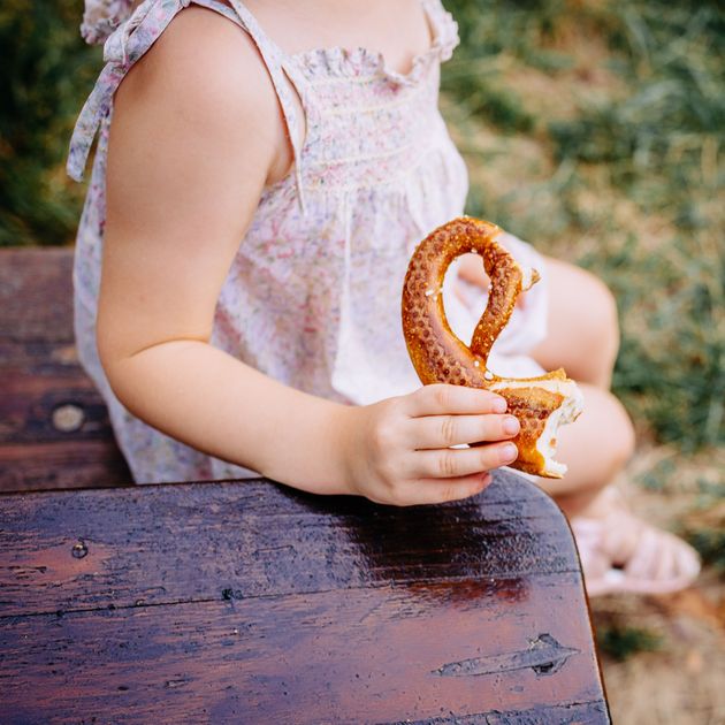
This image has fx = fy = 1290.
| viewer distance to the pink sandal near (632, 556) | 955 mm |
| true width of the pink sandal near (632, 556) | 56 mm |
